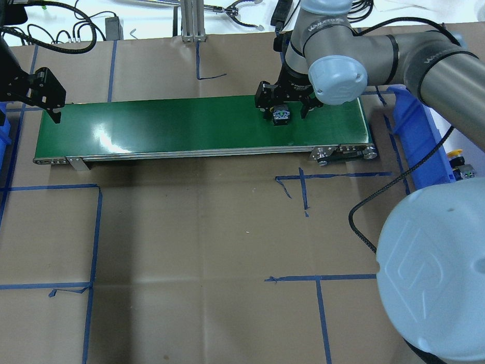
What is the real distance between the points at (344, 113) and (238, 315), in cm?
52.8
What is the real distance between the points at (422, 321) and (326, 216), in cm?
60.2
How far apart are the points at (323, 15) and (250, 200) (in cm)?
42.6
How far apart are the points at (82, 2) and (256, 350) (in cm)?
124.9
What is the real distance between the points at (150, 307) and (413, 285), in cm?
59.5
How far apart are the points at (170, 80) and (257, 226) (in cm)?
48.3
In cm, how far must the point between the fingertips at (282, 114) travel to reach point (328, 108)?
11.9
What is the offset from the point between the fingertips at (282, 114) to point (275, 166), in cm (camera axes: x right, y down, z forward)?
-0.5, 11.9, 4.7
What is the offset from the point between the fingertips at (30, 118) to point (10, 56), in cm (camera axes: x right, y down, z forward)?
3.1, -5.5, -12.7
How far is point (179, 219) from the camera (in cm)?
84.4
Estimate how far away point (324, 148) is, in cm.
84.6
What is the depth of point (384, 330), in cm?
72.5
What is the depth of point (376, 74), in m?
0.54
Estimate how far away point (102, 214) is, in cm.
86.5
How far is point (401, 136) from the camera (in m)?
0.89
